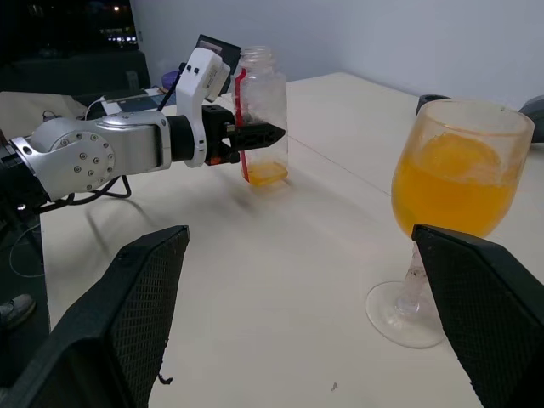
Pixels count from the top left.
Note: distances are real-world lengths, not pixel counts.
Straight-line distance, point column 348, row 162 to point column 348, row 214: 128 mm.
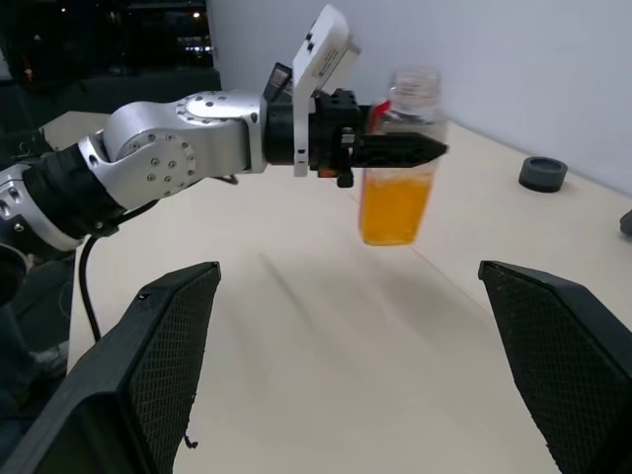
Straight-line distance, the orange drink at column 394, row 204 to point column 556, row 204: 357 mm.
